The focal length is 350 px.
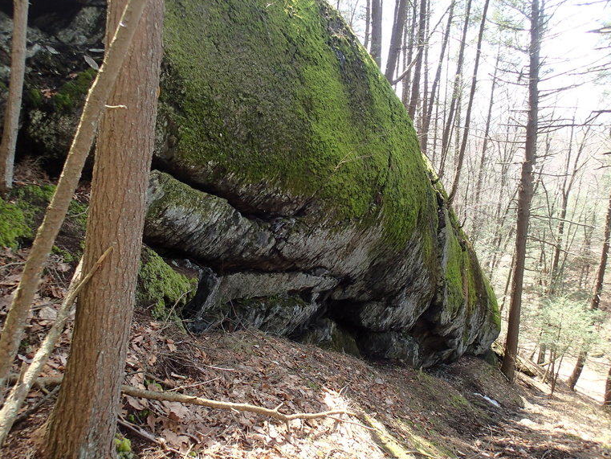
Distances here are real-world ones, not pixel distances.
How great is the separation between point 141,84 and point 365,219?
515 centimetres

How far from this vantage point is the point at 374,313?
28.9 feet

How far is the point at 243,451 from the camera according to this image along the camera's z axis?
302cm

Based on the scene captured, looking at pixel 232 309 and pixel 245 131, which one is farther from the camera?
pixel 232 309

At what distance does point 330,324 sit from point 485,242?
16834mm

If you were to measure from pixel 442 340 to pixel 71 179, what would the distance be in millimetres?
10938

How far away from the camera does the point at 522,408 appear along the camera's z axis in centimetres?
1012

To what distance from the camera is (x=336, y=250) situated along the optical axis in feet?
21.9

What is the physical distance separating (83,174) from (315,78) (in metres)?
3.89

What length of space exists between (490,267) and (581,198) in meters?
12.2

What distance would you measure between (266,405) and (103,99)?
3340 mm

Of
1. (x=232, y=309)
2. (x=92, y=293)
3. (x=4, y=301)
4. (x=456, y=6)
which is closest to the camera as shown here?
(x=92, y=293)

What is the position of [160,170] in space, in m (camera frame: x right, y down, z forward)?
(-1.75, -0.71, 4.29)

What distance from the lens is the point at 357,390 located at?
6025mm

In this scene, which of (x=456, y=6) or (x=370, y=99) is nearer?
(x=370, y=99)

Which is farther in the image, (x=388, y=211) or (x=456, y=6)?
(x=456, y=6)

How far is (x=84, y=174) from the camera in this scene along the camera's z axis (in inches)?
169

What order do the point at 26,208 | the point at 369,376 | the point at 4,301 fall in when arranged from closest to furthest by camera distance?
the point at 4,301, the point at 26,208, the point at 369,376

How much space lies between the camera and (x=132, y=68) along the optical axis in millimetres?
2061

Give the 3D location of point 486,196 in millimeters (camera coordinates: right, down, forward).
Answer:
(15999, -2916, 31312)

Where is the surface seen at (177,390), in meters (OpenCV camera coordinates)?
(-1.19, 1.48, 3.28)

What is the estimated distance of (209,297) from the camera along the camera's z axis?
5295 mm

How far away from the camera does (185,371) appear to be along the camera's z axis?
146 inches
